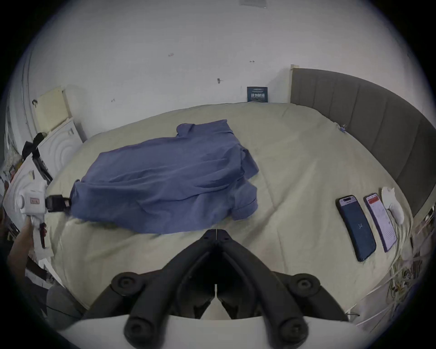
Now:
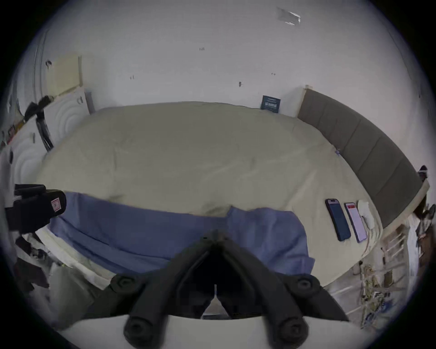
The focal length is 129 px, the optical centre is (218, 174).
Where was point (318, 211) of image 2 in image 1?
[325, 221]
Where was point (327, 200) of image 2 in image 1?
[338, 201]
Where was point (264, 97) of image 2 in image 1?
[249, 88]
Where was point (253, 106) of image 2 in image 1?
[238, 100]
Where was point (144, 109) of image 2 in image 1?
[126, 129]
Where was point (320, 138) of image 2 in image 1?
[318, 118]
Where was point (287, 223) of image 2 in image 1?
hidden
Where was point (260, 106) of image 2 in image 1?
[246, 100]
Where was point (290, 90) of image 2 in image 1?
[275, 74]
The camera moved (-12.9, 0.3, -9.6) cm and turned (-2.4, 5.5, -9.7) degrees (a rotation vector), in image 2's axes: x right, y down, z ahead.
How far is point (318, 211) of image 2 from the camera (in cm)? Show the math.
Match in image 1: (325, 221)
Lens distortion: too large to triangulate
Depth ≈ 29.5 cm
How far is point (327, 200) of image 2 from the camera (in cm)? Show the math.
Match in image 1: (338, 201)
Lens distortion: too large to triangulate
Depth ≈ 31.8 cm
